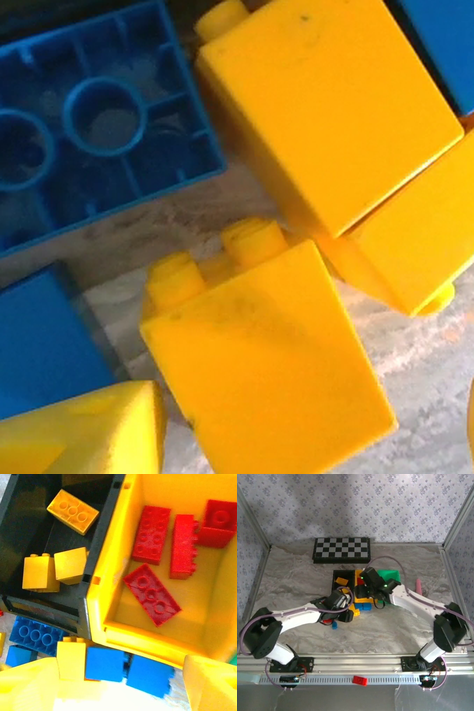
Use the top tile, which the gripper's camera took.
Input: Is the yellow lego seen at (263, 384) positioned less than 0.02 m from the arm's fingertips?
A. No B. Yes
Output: B
